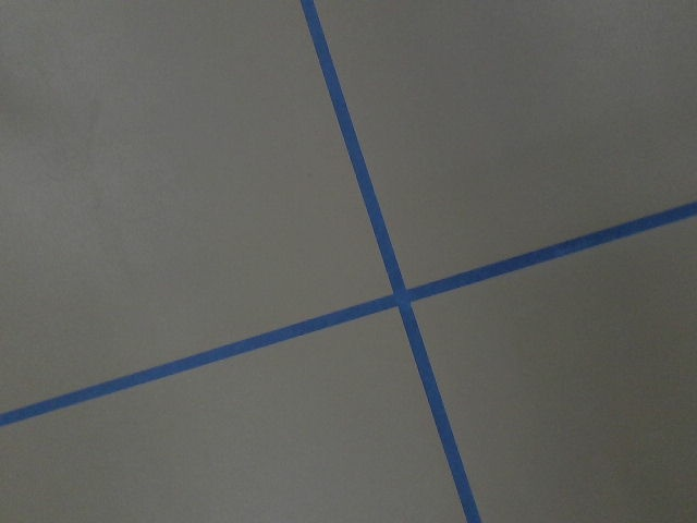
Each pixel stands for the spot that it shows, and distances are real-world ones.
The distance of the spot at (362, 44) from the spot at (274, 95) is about 7.9 centimeters.
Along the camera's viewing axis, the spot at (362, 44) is 39.7 centimeters out.
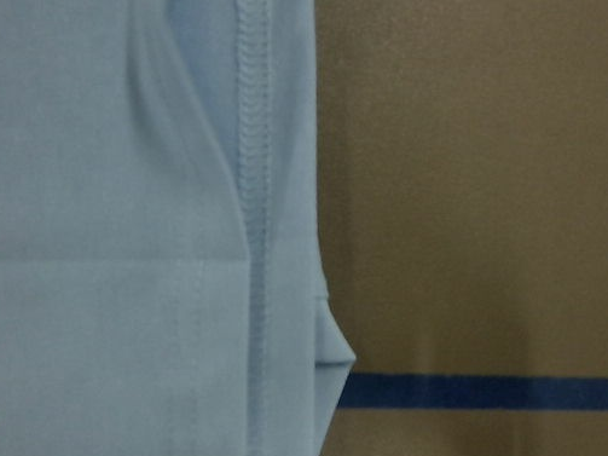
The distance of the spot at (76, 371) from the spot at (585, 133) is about 15.5 centimeters.
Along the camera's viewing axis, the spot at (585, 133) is 16.2 centimeters out.
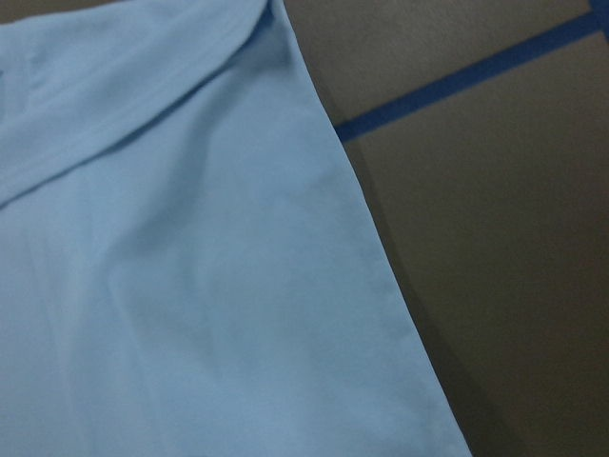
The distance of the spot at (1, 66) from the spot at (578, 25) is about 28.7 centimeters.
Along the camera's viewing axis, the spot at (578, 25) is 18.0 centimeters out.
